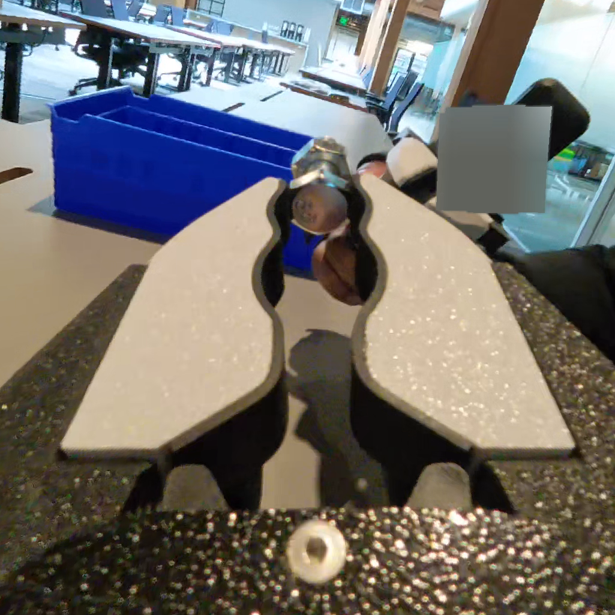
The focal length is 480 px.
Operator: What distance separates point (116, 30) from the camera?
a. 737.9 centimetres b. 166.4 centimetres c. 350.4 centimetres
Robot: c
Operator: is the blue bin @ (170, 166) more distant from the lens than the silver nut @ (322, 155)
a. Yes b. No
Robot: a
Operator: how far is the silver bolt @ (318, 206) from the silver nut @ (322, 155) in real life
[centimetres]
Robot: 1.9 centimetres
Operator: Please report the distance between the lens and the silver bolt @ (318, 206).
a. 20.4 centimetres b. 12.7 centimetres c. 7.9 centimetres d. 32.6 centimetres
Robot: b
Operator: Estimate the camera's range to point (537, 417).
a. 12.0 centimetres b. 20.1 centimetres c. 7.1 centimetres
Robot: c
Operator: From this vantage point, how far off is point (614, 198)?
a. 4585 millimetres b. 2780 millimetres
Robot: b
